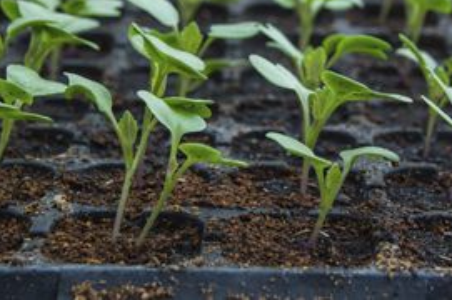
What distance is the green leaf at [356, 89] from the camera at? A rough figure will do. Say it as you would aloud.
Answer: three hundred fifty-two millimetres
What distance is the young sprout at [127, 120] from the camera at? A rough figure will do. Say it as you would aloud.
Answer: three hundred fifty millimetres
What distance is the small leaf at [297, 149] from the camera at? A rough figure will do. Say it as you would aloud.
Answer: three hundred thirty-seven millimetres
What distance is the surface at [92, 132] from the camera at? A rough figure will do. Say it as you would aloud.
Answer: four hundred ten millimetres
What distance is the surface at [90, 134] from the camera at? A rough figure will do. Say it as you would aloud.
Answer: four hundred nine millimetres
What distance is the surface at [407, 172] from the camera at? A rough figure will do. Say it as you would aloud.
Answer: three hundred ninety-six millimetres
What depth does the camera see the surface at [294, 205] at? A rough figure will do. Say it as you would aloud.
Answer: three hundred seventy-three millimetres
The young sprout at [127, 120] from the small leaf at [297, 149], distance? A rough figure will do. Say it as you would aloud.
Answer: forty-three millimetres
